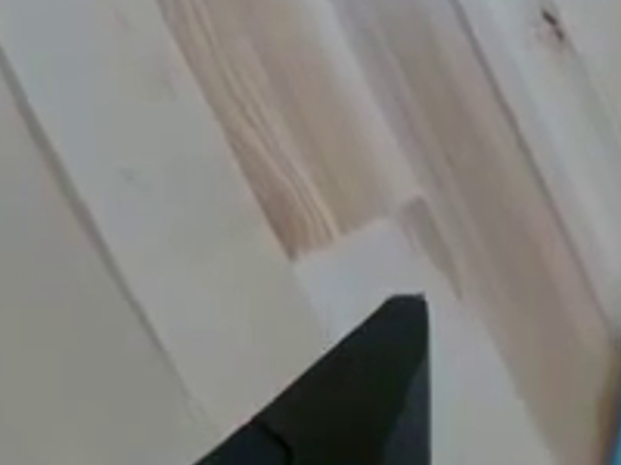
Input: Would you say the spot at pixel (395, 193) lies more than 400 millimetres from where the camera is? True or false?
Output: false
Input: Would you say the spot at pixel (451, 187) lies more than 490 millimetres from where the camera is? True or false?
Output: false
Input: Would you say the spot at pixel (619, 457) lies more than 200 millimetres from where the camera is? True or false?
Output: true
Input: Would you say the spot at pixel (259, 373) lies more than 100 millimetres from where the camera is? True or false?
Output: true
Input: Would you say the spot at pixel (265, 187) lies more than 600 millimetres from where the camera is? True or false?
Output: false
